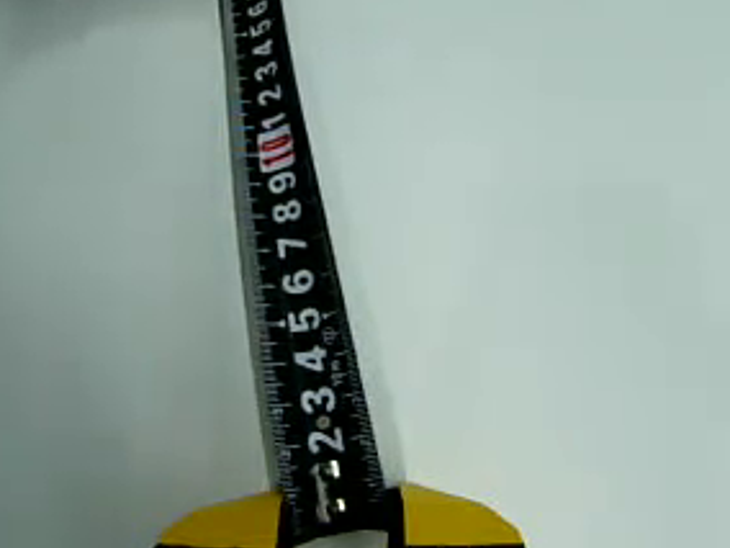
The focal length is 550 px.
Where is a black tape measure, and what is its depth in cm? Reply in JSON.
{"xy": [317, 420], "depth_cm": 11.4}
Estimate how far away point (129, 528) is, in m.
0.119
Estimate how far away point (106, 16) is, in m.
0.182
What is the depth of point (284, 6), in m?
0.180
